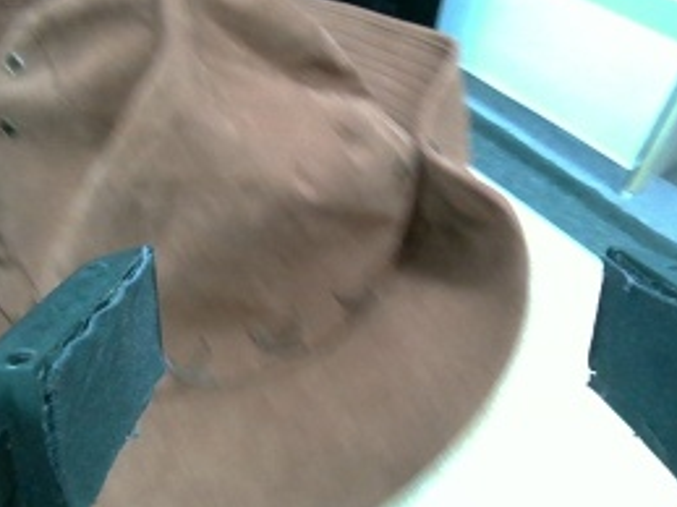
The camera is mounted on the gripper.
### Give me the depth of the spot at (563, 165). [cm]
161.5 centimetres

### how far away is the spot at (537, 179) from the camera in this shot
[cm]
164.5 centimetres

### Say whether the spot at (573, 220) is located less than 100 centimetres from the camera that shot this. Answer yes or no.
no

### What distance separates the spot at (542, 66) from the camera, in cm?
155.6 centimetres

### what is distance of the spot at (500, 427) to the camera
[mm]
426 millimetres

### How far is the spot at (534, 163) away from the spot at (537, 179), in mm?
55 millimetres

